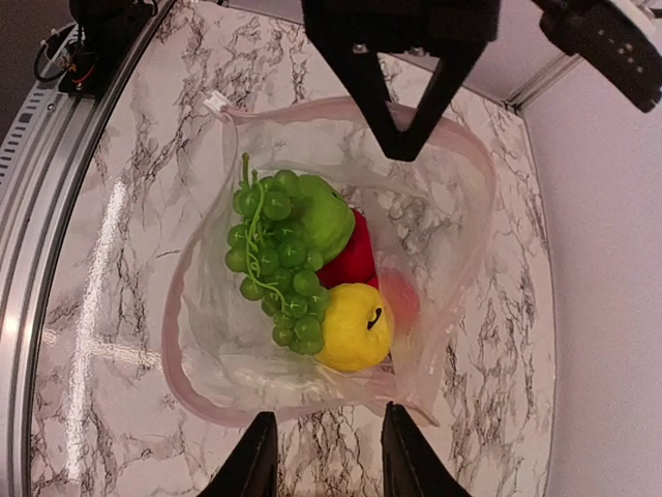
- Treated as a south-up map, would the lemon at pixel (x=355, y=327) lie to the north of the green apple at pixel (x=323, y=212)?
- yes
- Using the usual image convention with the origin at the top-left corner, which has a smaller row index: the lemon at pixel (x=355, y=327) or the green apple at pixel (x=323, y=212)?
- the green apple
